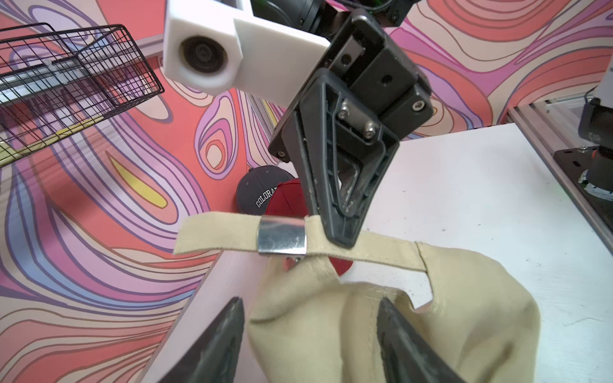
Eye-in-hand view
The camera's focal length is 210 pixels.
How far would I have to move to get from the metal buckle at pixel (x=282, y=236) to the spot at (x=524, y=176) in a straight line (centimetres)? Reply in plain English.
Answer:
approx 53.1 cm
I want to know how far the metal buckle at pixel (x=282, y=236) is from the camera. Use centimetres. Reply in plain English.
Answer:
Close to 9.5 cm.
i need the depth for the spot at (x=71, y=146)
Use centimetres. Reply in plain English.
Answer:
The spot at (x=71, y=146) sits about 38.1 cm away.
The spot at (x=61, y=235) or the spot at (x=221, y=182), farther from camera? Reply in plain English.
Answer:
Probably the spot at (x=221, y=182).
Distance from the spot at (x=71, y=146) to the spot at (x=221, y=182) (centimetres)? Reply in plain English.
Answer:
Approximately 31.8 cm.
